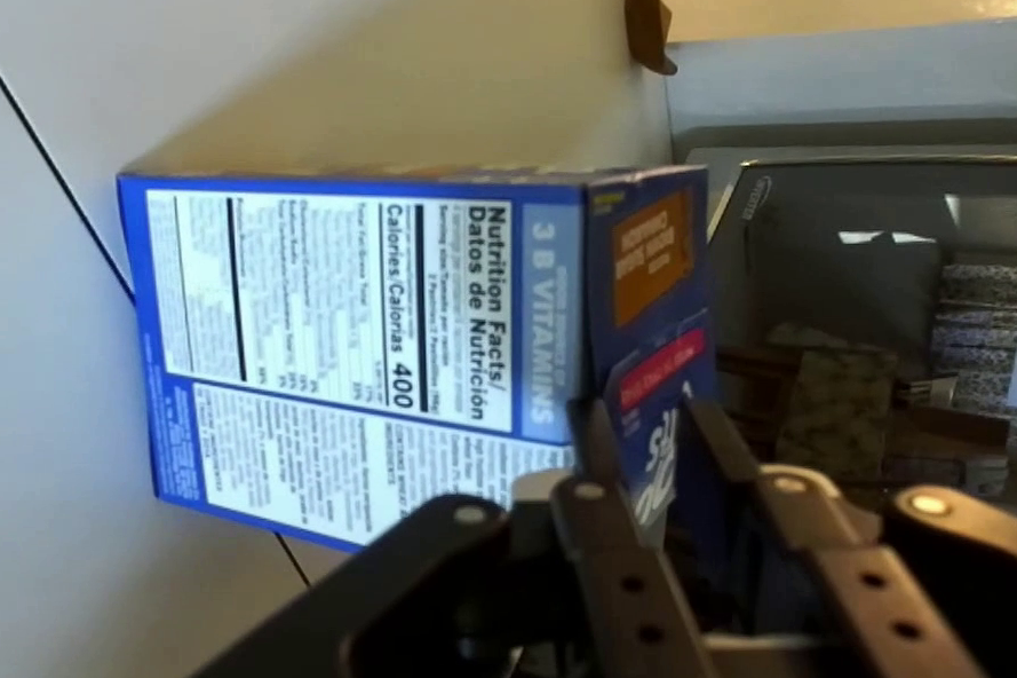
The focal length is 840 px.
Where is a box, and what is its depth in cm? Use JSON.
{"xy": [383, 312], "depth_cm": 19.1}
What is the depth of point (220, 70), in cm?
25.2
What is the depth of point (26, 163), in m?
0.205
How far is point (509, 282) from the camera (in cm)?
17.3
